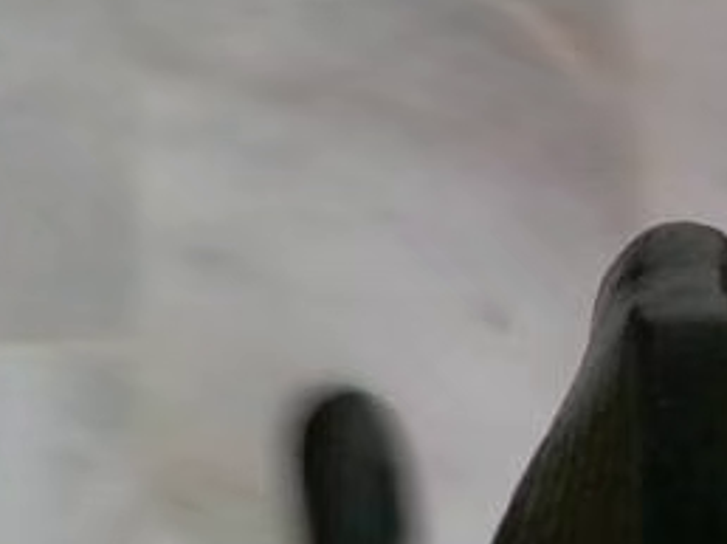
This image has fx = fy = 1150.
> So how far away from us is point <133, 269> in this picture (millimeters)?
796
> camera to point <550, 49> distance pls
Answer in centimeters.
66.8
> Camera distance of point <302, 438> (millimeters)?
713
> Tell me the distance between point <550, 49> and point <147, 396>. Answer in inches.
13.7
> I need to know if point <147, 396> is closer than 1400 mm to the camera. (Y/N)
Y
